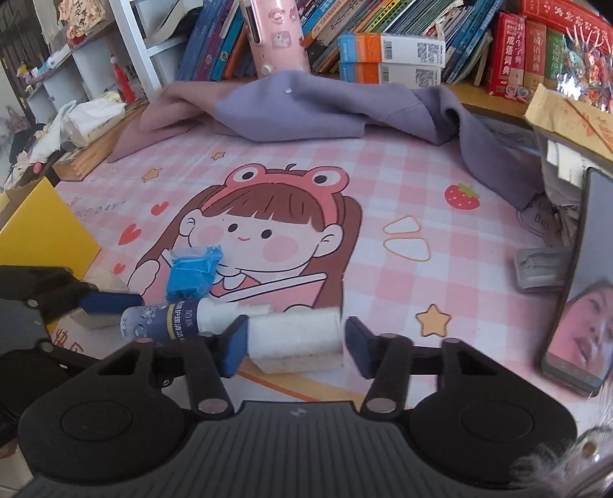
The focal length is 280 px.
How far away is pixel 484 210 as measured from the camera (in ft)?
0.74

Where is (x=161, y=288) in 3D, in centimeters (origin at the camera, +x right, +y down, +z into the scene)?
(-12.1, 3.0, 23.7)

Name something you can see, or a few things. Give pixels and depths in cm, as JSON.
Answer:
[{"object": "bench", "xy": [383, 184], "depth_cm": 27.1}, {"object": "yellow container", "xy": [50, 230], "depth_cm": 21.9}, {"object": "white block", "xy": [295, 333], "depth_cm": 13.0}]

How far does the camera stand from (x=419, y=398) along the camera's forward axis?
143 mm

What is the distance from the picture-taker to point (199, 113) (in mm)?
410

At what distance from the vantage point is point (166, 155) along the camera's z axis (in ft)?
1.33

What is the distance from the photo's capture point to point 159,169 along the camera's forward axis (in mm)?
381

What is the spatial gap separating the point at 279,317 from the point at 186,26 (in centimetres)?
62.9

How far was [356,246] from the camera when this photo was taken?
0.23m

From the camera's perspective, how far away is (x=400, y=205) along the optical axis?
24.9cm

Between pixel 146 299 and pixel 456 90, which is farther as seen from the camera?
pixel 456 90

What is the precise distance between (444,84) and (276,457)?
475mm

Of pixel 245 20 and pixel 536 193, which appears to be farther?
pixel 245 20

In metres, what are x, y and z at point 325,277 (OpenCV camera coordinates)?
(0.022, 0.017, 0.216)

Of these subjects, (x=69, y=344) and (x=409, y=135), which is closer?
(x=69, y=344)

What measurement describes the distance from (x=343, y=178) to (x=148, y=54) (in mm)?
503

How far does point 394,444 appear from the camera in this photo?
0.04 m

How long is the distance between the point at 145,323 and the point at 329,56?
448 mm
